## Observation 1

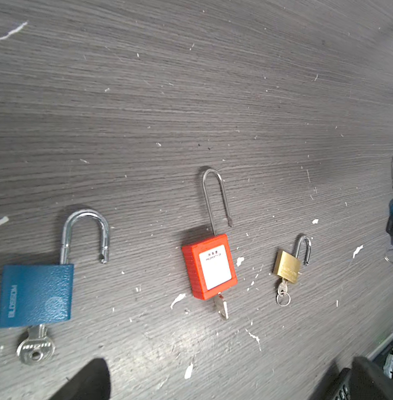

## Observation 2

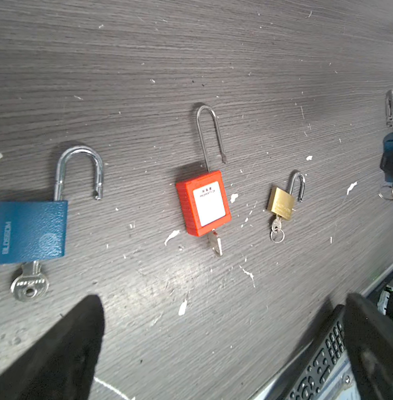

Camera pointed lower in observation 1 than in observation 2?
no
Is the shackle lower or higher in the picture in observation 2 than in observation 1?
higher
